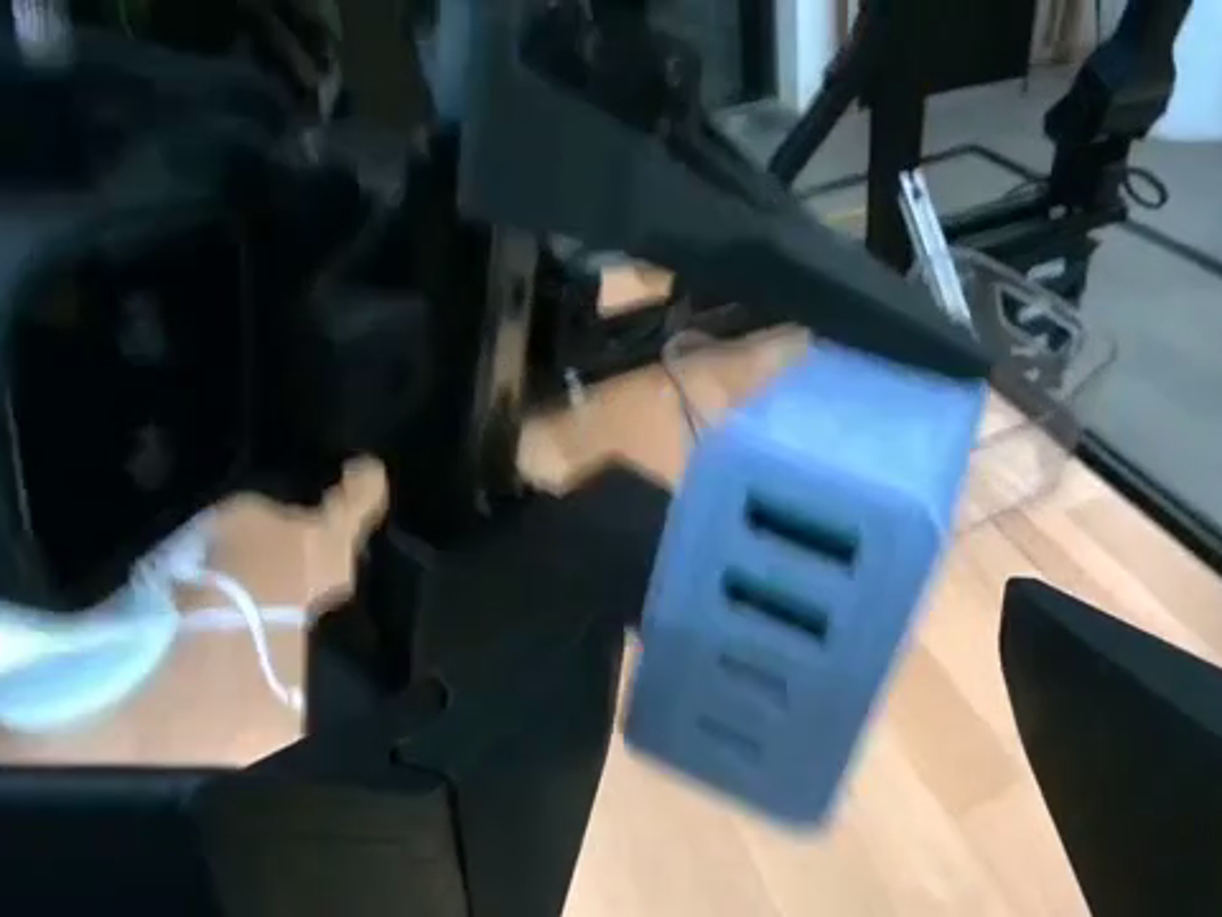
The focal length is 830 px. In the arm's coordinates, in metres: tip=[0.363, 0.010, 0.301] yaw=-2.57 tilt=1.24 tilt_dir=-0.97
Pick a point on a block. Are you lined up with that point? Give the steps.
Block: at (800, 587)
Going straight down, the gripper lands at: (809, 610)
Error right in the picture ≈ -0.002 m
Error up in the picture ≈ -0.016 m (measured parallel to the ground, though from here the point appears above the landing spot)
Picture right, in the arm's axes = (cos(yaw), sin(yaw)) = (cos(-2.57), sin(-2.57)) = (-0.841, -0.541)
Picture up, in the arm's axes = (-sin(yaw), cos(yaw)) = (0.541, -0.841)
Move = error right × picture right + error up × picture up = -0.002 × (-0.841, -0.541) + (-0.016) × (0.541, -0.841) = (-0.007, 0.015) m
Target = tip + move = (0.363, 0.010) + (-0.007, 0.015) = (0.356, 0.025) m
Length of the move = √((-0.007)² + 0.015²) = 0.017 m
Lined up (within 0.02 m)? 0.017 < 0.02, so yes
